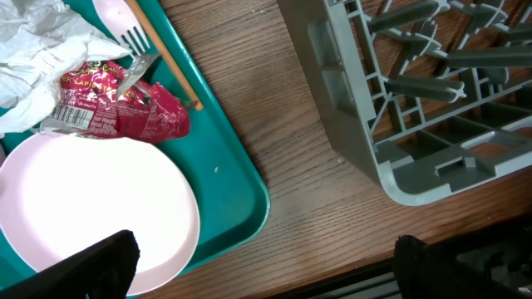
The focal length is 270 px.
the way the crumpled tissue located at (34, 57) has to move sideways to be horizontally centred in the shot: right.
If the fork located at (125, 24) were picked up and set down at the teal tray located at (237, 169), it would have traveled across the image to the right.
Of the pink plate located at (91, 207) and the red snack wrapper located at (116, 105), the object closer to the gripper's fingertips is the red snack wrapper.
